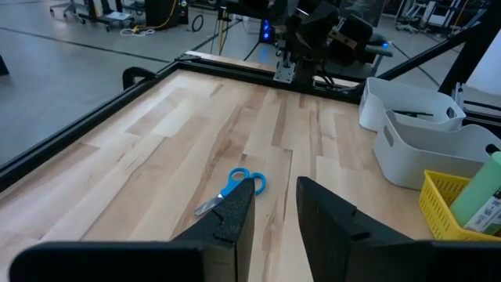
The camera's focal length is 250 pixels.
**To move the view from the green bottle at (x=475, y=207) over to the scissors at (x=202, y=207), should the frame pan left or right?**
left

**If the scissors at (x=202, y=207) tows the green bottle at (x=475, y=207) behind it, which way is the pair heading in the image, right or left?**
left

